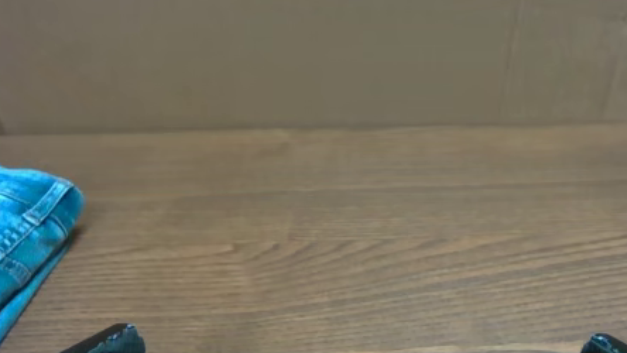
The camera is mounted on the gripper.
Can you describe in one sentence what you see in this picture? A folded piece of blue denim lies at the left edge of a brown wood-grain surface, with a plain brownish wall behind it and dark gripper tips at the bottom corners.
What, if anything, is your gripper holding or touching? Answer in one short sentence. My gripper isn't holding anything.
Estimate the real-world distance between the point at (144, 154) and the cardboard wall at (363, 19). Approximately 31.0cm.
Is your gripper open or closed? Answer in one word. Open
Range to the cardboard wall at (363, 19)? Approximately 55.3cm.
